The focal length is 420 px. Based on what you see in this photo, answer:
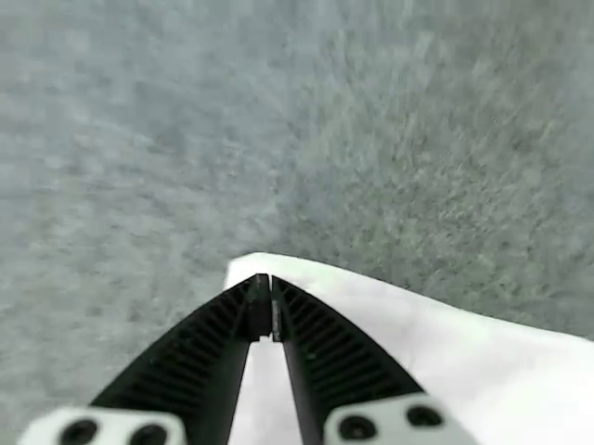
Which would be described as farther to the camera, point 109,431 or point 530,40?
point 530,40

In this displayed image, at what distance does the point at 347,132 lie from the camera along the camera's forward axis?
13.5 centimetres

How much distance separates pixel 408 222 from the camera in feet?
0.48

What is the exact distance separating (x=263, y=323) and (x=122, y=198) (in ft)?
0.20

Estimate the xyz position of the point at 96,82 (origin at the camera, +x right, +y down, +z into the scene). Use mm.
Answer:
(-55, -39, 124)

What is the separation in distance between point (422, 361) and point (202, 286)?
0.08m

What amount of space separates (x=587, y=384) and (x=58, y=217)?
0.654 feet

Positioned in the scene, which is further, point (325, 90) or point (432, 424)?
point (325, 90)

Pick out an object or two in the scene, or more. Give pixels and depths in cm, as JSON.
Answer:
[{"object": "white shirt", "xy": [445, 362], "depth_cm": 14.9}]

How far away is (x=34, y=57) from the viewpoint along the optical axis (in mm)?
121

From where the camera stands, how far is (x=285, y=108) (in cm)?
13.1

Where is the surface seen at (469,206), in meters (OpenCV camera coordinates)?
(0.063, -0.004, 0.146)

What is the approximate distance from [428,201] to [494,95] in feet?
0.13

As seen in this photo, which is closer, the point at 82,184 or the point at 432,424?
the point at 432,424

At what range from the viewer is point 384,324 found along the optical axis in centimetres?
14.5

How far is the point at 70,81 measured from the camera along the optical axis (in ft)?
0.40

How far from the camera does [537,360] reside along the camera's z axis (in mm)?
156

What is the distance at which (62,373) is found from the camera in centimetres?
14.7
